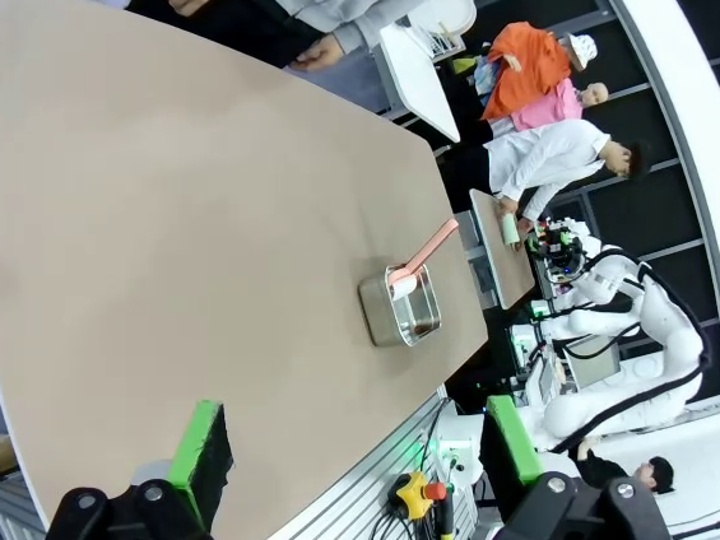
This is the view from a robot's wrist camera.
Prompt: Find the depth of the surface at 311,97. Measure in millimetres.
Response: The estimated depth of the surface at 311,97 from the camera is 760 mm.

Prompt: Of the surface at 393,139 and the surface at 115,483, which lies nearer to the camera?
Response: Out of the surface at 393,139 and the surface at 115,483, closest to the camera is the surface at 115,483.

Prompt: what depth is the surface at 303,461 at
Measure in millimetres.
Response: From the viewpoint of this photo, the surface at 303,461 is 489 mm away.

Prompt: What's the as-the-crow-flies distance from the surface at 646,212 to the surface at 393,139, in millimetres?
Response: In the real scene, the surface at 646,212 and the surface at 393,139 are separated by 3854 mm, point to point.

